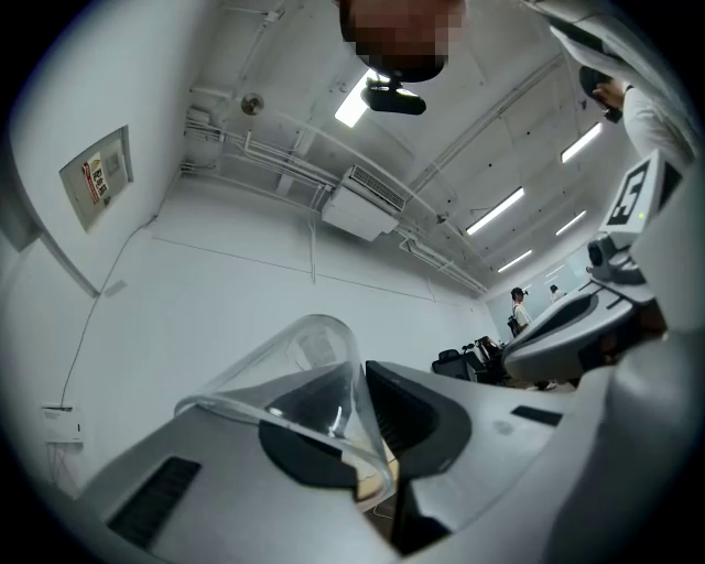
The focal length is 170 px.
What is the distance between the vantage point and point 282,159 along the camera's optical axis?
1580 millimetres

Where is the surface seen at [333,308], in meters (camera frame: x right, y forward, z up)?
(-0.229, 1.747, -0.290)

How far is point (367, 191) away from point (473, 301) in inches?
203.96

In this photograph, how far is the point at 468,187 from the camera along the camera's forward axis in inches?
101.17

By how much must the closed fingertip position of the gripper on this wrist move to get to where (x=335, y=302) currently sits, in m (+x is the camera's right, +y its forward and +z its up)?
(-0.220, 1.696, -0.173)

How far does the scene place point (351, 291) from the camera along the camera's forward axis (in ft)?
6.670

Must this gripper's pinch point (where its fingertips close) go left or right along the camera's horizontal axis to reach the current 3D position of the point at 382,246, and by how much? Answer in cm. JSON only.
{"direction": "right", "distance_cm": 50.9}

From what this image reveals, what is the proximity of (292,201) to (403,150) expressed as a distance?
166.8cm

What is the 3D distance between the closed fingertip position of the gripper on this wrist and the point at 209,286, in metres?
1.565

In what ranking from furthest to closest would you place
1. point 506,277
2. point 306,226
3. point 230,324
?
1. point 506,277
2. point 306,226
3. point 230,324

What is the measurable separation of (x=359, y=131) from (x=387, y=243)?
1950mm

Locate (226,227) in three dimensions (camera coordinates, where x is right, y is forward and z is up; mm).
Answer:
(-1316, 1419, 558)

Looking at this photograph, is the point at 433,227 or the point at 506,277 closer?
the point at 433,227

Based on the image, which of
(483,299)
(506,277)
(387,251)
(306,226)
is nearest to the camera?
(306,226)

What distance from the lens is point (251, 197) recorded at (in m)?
1.758

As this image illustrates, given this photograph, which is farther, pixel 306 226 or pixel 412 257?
pixel 412 257

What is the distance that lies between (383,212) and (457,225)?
8.010 ft

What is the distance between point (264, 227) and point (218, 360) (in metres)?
1.413

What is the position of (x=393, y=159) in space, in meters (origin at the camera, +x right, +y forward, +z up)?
(0.551, 2.013, 1.735)

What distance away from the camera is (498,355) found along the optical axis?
2.970 m

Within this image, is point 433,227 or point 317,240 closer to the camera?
point 317,240

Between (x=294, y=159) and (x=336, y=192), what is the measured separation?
2.016ft

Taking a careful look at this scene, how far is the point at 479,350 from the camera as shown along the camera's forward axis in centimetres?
345.4

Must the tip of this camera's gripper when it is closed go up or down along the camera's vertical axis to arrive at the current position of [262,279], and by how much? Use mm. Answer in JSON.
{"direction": "up", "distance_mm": 77}

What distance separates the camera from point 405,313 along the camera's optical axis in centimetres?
245.4

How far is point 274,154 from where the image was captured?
150.6cm

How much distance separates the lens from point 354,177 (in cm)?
166.9
